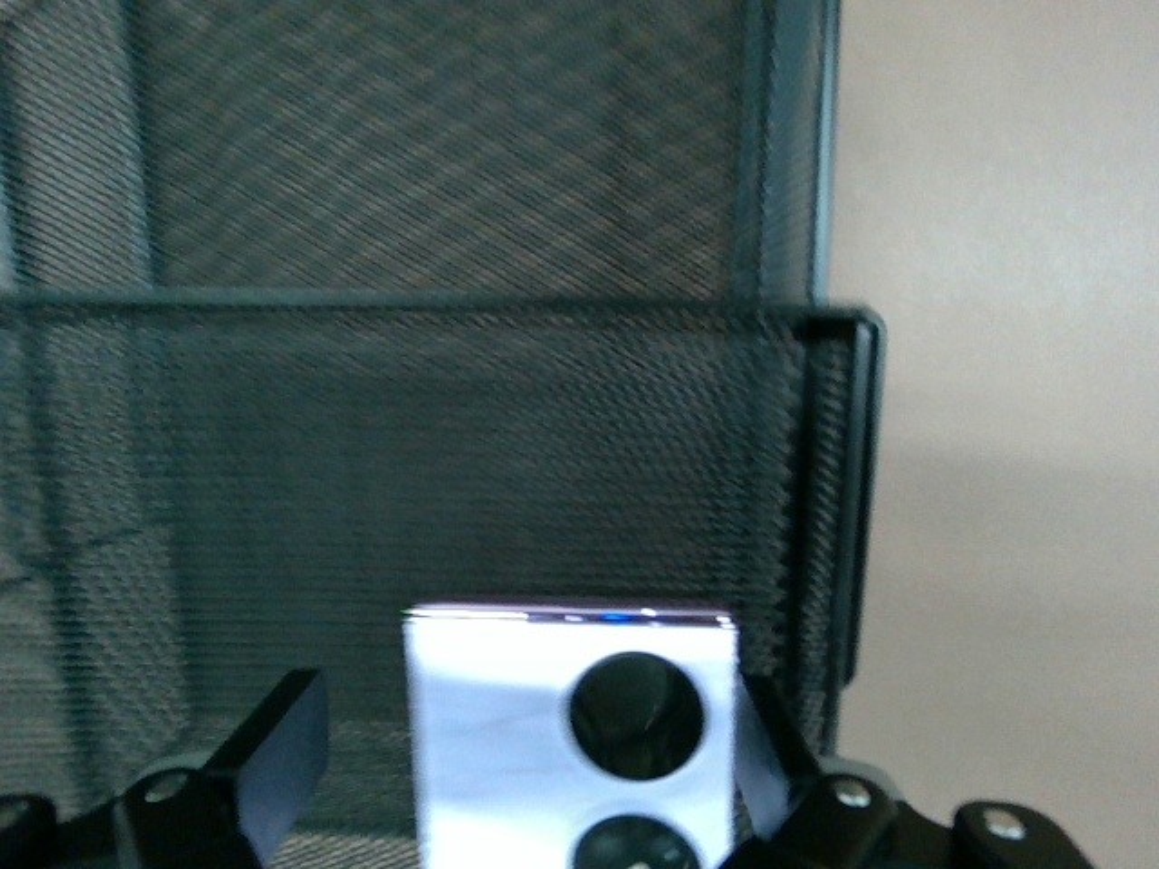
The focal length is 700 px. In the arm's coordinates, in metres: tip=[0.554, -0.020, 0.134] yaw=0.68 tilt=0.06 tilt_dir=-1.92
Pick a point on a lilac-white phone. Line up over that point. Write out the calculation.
Lilac-white phone: at (571, 734)
Going straight down, the gripper lands at: (537, 692)
Offset right in the picture ~ 0.008 m
Offset up in the picture ~ -0.008 m
Picture right, in the arm's axes = (cos(yaw), sin(yaw)) = (cos(0.68), sin(0.68)) = (0.778, 0.629)
Picture up, in the arm's axes = (-sin(yaw), cos(yaw)) = (-0.629, 0.778)
Move = offset right * picture right + offset up * picture up = 0.008 * (0.778, 0.629) + (-0.008) * (-0.629, 0.778) = (0.011, -0.001) m
Goal = tip + move = (0.554, -0.020) + (0.011, -0.001) = (0.565, -0.021) m
Distance to move = sqrt(0.011**2 + (-0.001)**2) = 0.011 m
Lined up already (within 0.02 m)? 0.011 < 0.02, so yes
